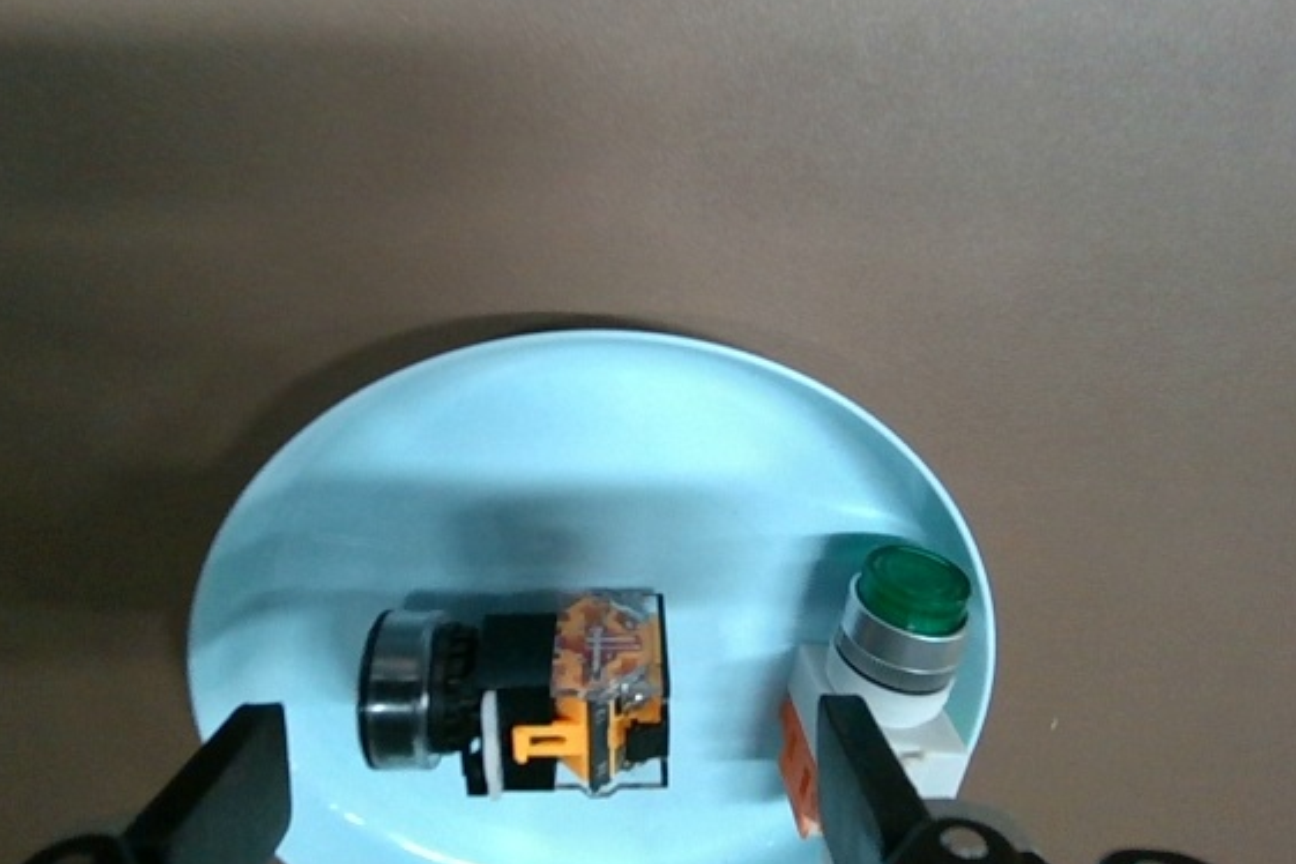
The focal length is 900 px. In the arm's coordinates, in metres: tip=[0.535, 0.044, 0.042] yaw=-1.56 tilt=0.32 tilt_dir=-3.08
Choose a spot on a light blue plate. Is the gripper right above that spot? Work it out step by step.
Light blue plate: at (569, 460)
Where the gripper would land: (566, 560)
Error right in the image ≈ 0.002 m
Error up in the image ≈ 0.027 m
Image right, in the arm's axes = (cos(yaw), sin(yaw)) = (cos(-1.56), sin(-1.56)) = (0.011, -1.000)
Image up, in the arm's axes = (-sin(yaw), cos(yaw)) = (1.000, 0.011)
Move = error right × image right + error up × image up = 0.002 × (0.011, -1.000) + 0.027 × (1.000, 0.011) = (0.027, -0.002) m
Goal = tip + move = (0.535, 0.044) + (0.027, -0.002) = (0.562, 0.042) m
Distance to move = √(0.027² + (-0.002)²) = 0.027 m
Lined up (within 0.02 m)? 0.027 ≥ 0.02, so no
